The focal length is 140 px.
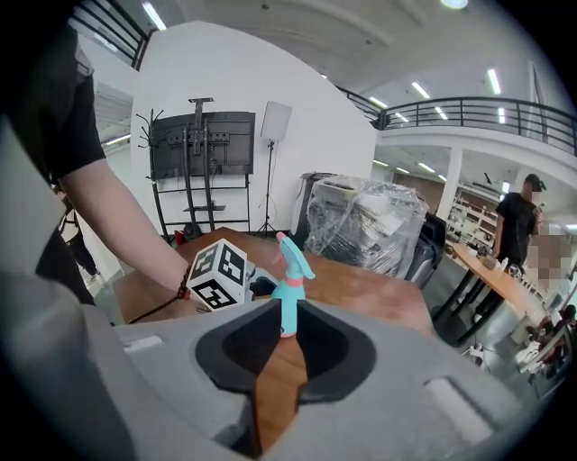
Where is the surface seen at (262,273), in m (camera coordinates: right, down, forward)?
(-0.058, 0.091, 0.282)

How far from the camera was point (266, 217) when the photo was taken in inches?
67.72

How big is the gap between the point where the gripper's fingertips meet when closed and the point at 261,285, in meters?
0.20

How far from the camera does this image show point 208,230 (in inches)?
62.38

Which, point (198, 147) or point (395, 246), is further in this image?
point (198, 147)

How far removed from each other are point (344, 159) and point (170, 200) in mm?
2413

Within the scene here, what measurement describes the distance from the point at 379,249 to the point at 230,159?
4.818ft

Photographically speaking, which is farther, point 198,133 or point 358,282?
point 198,133

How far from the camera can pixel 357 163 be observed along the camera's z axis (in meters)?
1.96

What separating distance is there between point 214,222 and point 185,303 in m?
1.30

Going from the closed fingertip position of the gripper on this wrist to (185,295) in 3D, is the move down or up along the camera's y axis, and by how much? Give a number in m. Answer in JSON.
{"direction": "down", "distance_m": 0.061}

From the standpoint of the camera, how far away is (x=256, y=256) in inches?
20.00

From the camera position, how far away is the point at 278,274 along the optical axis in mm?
434

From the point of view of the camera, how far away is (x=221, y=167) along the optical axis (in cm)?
123.4

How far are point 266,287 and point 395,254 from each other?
2.230ft

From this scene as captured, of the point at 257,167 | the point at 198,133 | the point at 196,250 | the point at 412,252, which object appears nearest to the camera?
the point at 196,250

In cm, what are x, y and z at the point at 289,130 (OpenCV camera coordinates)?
(-0.3, -118.9, 139.5)

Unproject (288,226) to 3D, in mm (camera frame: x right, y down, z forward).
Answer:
(-16, -64, 1934)

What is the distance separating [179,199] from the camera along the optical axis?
1.34 m

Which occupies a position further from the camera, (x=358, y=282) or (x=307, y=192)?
(x=307, y=192)

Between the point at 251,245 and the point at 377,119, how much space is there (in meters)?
4.84

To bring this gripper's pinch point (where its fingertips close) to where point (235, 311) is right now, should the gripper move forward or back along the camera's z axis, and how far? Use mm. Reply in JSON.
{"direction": "back", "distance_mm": 31}

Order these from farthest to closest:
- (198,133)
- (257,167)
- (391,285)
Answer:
(257,167)
(198,133)
(391,285)

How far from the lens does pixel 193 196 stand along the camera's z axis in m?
1.34

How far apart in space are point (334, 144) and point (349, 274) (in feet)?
6.18

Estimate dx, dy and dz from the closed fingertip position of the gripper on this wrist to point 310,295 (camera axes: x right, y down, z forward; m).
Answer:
(0.065, 0.132, 0.260)

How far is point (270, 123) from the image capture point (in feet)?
3.77
